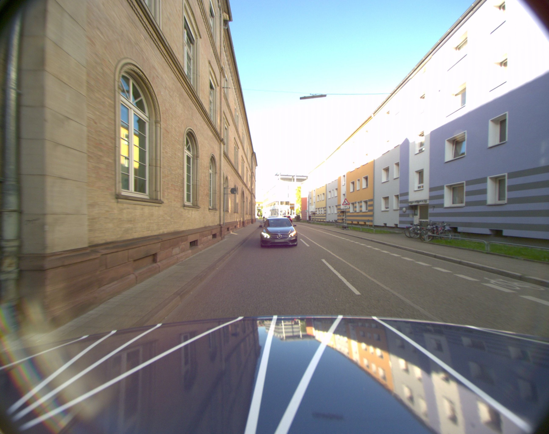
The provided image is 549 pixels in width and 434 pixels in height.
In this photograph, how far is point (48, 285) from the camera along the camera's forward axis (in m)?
2.35

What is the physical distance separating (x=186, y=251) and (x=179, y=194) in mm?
1947

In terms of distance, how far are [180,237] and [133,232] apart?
2246 millimetres

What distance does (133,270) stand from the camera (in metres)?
4.10

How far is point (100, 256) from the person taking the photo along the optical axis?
325 centimetres

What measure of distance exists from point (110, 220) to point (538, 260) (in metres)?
11.6

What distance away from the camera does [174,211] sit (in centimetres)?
590

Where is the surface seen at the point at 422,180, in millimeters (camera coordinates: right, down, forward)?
(10853, -2897, 14265)

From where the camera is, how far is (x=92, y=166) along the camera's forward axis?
3.15 m

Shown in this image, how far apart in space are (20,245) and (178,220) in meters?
3.85

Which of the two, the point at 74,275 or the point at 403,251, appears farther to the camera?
the point at 403,251

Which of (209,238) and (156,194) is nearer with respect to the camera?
(156,194)

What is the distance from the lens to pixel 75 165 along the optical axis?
109 inches

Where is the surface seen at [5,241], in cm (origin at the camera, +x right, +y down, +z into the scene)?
(-314, 26, 224)

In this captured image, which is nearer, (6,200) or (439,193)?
(6,200)

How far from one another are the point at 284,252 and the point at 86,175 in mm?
6997

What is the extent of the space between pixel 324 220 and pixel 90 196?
121ft

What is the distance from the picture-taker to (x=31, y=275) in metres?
2.25

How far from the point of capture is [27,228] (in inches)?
89.0

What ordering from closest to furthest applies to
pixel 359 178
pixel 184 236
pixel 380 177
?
pixel 184 236
pixel 380 177
pixel 359 178

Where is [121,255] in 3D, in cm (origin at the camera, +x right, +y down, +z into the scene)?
(-291, 68, 363)

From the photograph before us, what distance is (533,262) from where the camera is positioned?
19.8ft

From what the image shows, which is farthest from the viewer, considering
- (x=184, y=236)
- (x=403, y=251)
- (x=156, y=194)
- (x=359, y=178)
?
(x=359, y=178)
